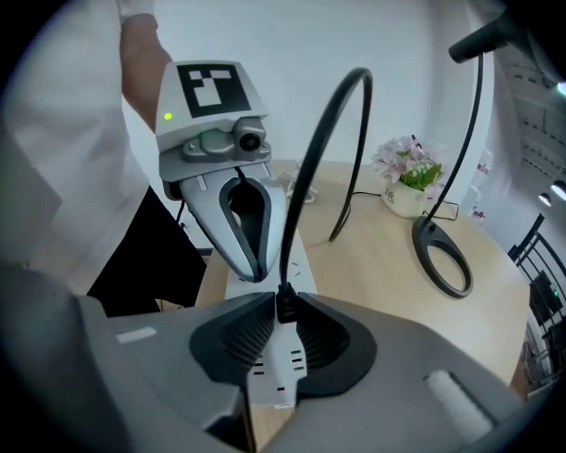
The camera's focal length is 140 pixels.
Depth-wise, which is further back, pixel <398, 217> or the black lamp plug seen at <285, 294>?
Pixel <398, 217>.
please estimate depth for pixel <284, 168>
(in mm)
Roughly 555 millimeters.
How far off is pixel <327, 230> from whoever took this picture? (in mm)
Roughly 246 millimeters.
Could you tell me how far apart the black lamp plug seen at <285, 294> and pixel <327, 230> really are? (in mm)
Roughly 168 millimeters.
camera to pixel <210, 265> distance pls
(in mm)
Roughly 182 millimeters.
How far is pixel <239, 119> from me, looking through this camera? (in mm)
Roughly 87 millimeters.
